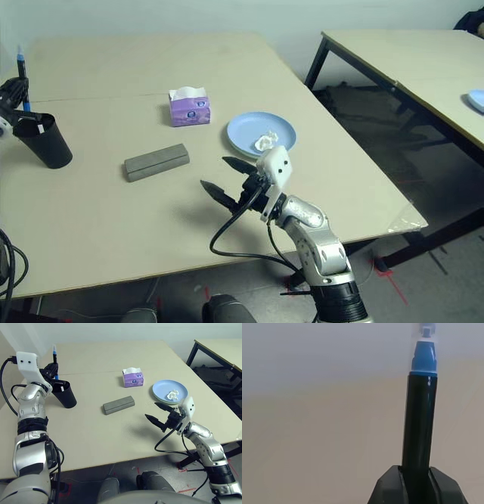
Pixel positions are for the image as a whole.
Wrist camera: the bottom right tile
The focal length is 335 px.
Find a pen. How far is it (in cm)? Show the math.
Pixel: (420, 408)
Endpoints: (406, 414), (433, 416)
Span in the image = √((433 - 406)² + (416 - 414)²) = 27 px
Physical span ≈ 1.0 cm
Depth = focal length · physical span / span in the image = 335 · 1.0 / 27 = 12.4 cm
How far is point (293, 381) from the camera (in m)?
0.913
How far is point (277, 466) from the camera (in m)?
0.582
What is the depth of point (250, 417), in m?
0.849
